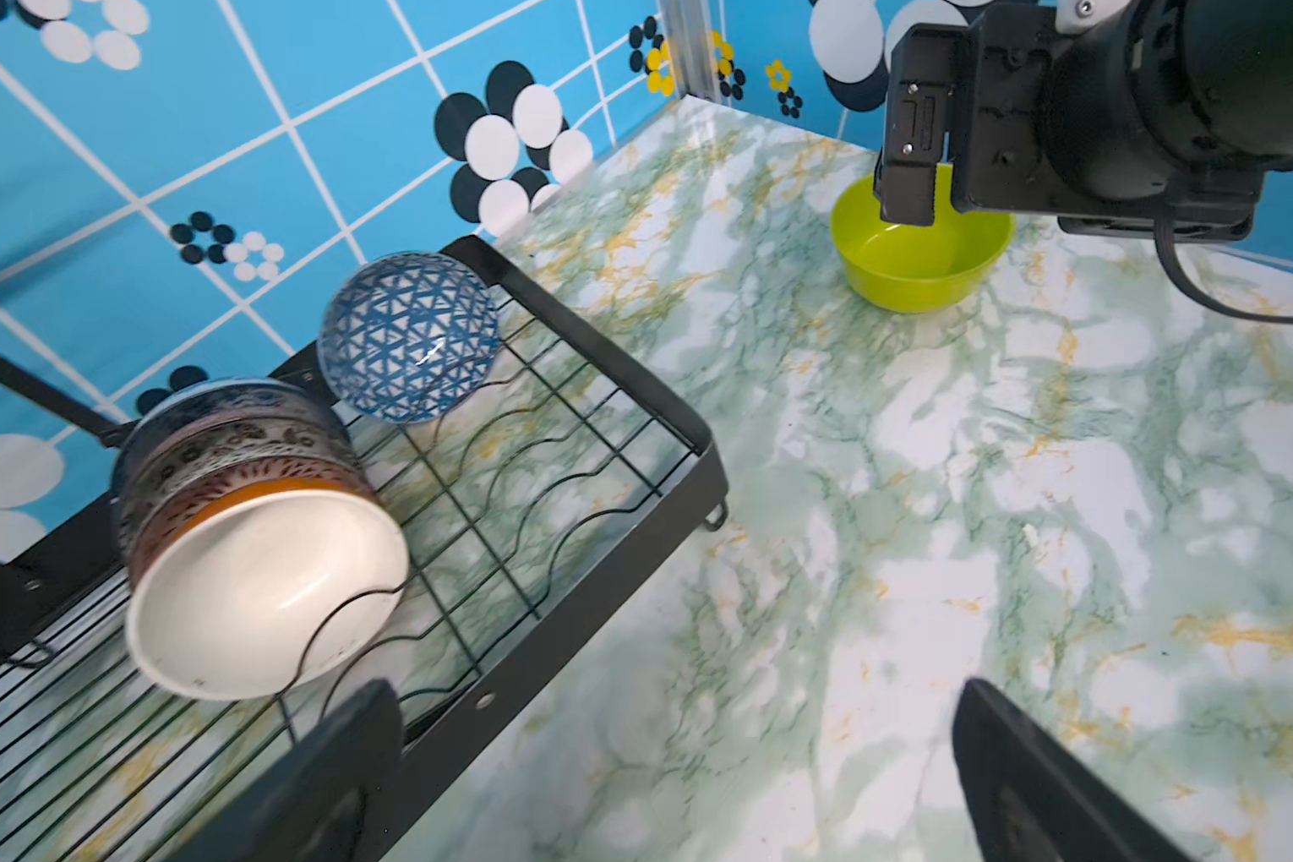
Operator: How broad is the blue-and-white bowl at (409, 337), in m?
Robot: 0.119 m
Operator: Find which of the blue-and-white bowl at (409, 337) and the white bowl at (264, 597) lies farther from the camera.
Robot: The blue-and-white bowl
